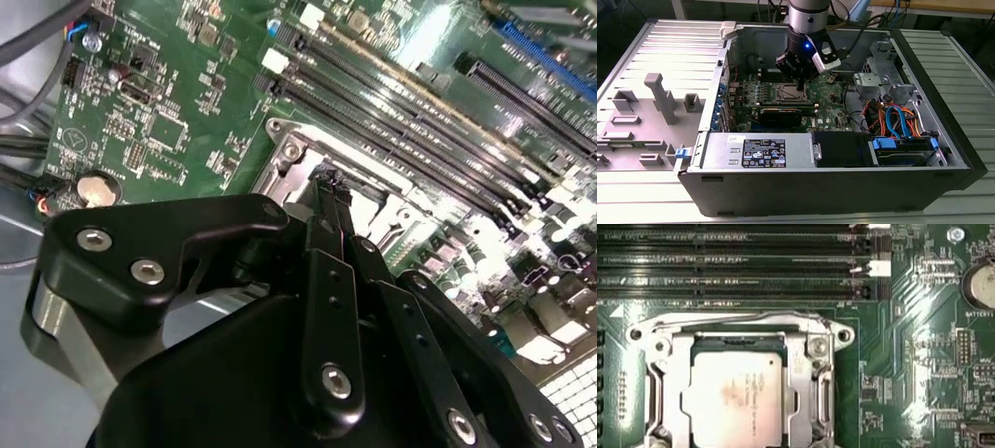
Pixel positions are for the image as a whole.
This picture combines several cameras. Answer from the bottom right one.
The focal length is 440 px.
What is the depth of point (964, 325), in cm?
20.0
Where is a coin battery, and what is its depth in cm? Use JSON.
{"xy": [988, 284], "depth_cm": 19.5}
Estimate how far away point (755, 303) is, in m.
0.199
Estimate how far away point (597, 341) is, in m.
0.195
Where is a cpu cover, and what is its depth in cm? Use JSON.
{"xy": [660, 385], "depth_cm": 19.3}
